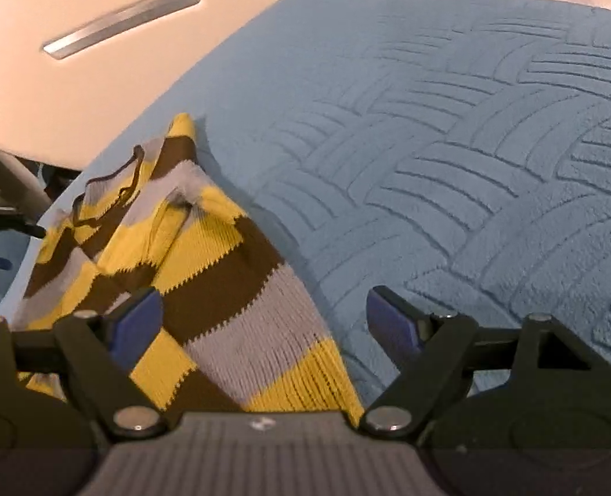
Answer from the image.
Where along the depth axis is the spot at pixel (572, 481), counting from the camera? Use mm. 44 mm
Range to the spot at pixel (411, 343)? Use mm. 104 mm
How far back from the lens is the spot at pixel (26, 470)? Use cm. 4.3 cm
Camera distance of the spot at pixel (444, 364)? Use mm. 79 mm
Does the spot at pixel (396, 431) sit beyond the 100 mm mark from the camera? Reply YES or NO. NO
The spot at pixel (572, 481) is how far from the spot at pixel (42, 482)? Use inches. 2.7 in
